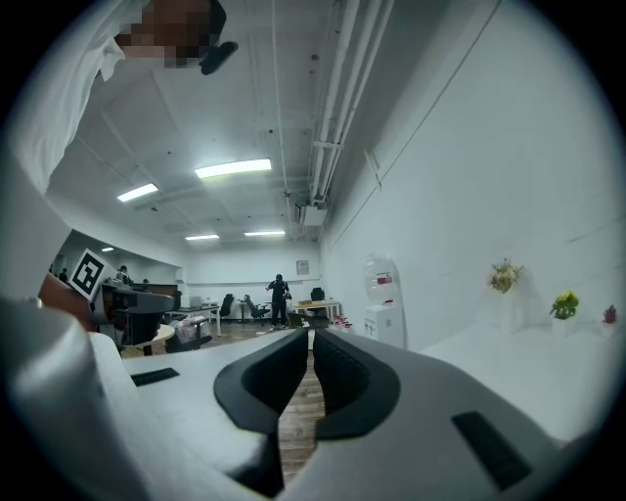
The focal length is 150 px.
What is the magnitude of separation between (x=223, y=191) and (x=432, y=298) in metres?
4.15

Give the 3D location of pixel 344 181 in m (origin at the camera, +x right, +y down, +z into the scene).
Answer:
(0.597, -1.394, 2.658)

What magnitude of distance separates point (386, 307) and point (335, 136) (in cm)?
199.5

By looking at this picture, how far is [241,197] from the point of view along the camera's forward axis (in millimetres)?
3423

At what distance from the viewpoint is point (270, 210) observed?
4216 millimetres

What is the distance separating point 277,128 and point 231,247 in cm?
463.2

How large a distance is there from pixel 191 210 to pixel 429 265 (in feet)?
17.64

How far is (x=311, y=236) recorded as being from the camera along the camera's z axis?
578.9cm

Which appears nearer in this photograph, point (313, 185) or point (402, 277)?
point (402, 277)

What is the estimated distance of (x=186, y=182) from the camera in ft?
8.75

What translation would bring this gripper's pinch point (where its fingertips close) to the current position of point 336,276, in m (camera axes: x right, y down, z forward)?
(0.556, 0.510, 3.364)

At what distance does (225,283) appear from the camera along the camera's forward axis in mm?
5027

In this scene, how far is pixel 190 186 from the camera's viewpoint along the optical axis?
2.76m

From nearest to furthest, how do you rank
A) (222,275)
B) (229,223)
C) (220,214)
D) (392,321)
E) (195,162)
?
1. (392,321)
2. (195,162)
3. (220,214)
4. (229,223)
5. (222,275)

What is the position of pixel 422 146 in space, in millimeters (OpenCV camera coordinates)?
(847, -839, 843)

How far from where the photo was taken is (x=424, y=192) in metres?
0.93

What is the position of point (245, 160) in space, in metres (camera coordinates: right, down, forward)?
(-0.987, -1.317, 1.783)

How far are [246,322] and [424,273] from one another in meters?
5.38

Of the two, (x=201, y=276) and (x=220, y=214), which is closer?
(x=220, y=214)

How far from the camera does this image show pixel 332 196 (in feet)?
11.25

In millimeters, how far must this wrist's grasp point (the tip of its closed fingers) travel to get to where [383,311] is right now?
1339

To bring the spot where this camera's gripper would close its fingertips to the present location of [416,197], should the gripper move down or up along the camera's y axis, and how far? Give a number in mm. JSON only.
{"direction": "up", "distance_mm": 511}

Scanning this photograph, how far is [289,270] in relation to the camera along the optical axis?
18.151 feet

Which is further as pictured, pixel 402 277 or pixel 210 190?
pixel 210 190

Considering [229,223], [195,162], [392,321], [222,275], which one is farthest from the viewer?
[222,275]

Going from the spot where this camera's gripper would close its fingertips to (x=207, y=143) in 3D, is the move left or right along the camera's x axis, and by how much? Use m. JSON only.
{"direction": "left", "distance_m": 1.976}

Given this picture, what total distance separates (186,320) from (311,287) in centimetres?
440.2
